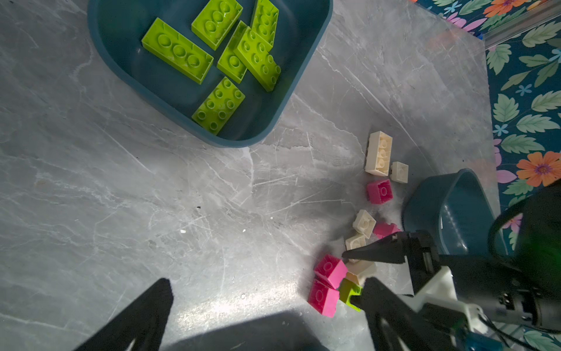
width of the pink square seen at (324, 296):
3.6 cm.
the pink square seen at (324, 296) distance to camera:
25.8 cm.
